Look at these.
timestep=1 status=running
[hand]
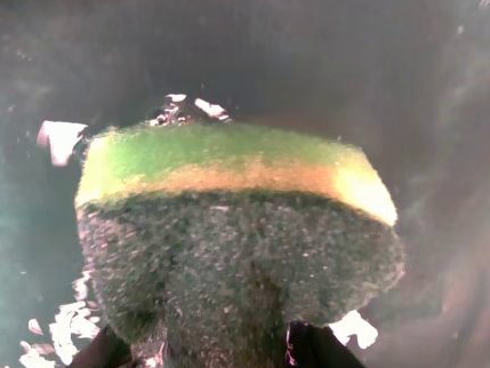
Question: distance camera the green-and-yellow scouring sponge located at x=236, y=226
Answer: 6.3 centimeters.

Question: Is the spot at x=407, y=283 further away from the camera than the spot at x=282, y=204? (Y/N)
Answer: Y

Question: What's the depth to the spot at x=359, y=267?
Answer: 7.2 centimeters or so.

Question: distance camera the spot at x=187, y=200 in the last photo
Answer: About 6.0 centimeters from the camera.

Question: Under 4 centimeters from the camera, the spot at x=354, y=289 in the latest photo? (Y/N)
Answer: N

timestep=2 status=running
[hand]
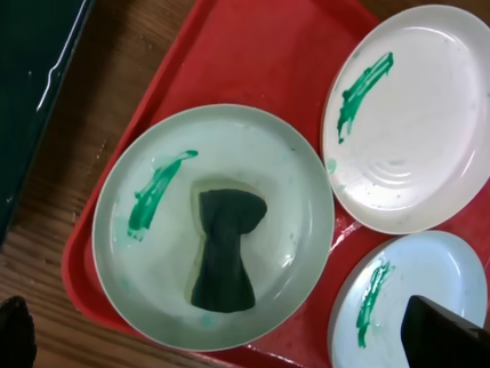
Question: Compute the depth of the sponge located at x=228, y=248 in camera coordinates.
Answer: Looks like 26.1 centimeters.

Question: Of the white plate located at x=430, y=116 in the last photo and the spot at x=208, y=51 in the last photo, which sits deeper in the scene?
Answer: The white plate located at x=430, y=116 in the last photo is further away.

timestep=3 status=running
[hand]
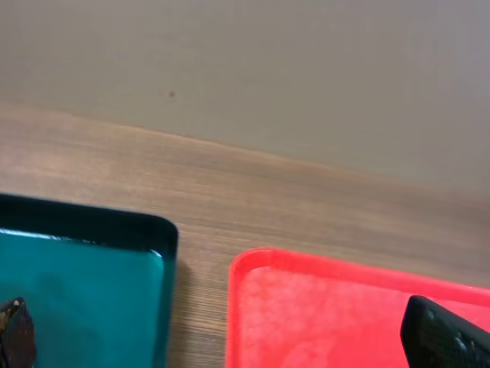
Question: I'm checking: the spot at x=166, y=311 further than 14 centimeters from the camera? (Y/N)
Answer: Y

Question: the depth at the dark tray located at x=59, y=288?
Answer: Looks like 28.9 centimeters.

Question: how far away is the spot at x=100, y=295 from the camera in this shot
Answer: 29.3 centimeters, roughly.

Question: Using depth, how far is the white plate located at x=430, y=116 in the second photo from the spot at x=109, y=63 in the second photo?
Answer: Approximately 27.4 centimeters.

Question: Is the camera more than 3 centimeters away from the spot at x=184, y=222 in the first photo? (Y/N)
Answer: Y

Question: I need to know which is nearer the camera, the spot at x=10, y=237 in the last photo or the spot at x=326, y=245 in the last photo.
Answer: I'd say the spot at x=10, y=237 in the last photo.

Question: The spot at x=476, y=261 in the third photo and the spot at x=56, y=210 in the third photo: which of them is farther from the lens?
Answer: Probably the spot at x=476, y=261 in the third photo.

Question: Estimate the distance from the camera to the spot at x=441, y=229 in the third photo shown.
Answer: It's about 53.5 centimeters away.

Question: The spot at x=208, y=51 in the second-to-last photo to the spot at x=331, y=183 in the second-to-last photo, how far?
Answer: The distance is about 13.7 centimeters.

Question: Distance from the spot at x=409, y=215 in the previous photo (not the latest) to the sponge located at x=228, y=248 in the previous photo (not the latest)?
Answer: roughly 17.9 centimeters

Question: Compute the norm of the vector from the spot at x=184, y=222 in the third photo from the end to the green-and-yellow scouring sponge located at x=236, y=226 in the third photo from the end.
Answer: Looks like 0.9 centimeters.

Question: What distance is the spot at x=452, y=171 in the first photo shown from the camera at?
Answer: I'd say 9.3 centimeters.

